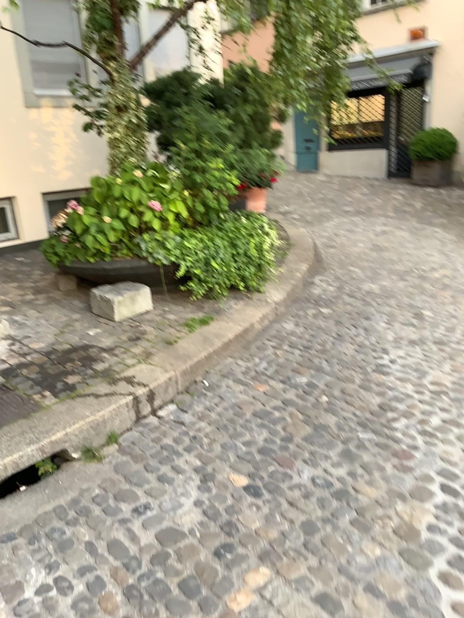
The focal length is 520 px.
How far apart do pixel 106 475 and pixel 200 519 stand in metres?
0.61

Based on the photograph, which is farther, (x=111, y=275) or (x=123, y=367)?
(x=111, y=275)

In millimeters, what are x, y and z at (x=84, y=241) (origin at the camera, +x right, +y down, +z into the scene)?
(-1206, -535, 4195)

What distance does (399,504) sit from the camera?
2.16 metres

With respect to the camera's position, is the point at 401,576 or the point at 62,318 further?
the point at 62,318

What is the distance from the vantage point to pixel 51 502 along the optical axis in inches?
93.0

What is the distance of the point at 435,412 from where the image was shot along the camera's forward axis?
9.30 feet

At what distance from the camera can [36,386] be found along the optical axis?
311cm

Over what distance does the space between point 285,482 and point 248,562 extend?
0.49 metres

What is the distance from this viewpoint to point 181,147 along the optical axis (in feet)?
14.1

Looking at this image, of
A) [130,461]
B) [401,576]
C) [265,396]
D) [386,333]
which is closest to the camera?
[401,576]

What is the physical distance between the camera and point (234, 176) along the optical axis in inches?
177

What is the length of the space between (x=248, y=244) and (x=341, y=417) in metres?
2.14

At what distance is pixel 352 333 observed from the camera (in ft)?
13.1

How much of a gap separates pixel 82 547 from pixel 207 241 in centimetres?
273

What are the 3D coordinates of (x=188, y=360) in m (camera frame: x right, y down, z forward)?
(-0.30, 0.36, 3.50)

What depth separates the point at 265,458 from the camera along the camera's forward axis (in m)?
2.53

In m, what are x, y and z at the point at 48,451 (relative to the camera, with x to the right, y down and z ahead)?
(-0.93, 0.73, 2.59)

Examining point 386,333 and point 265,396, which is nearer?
point 265,396

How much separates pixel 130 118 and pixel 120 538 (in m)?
3.92

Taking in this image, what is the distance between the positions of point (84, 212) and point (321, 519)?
3.16m

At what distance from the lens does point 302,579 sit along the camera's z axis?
181 cm

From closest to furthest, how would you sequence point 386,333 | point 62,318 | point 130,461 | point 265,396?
point 130,461
point 265,396
point 386,333
point 62,318
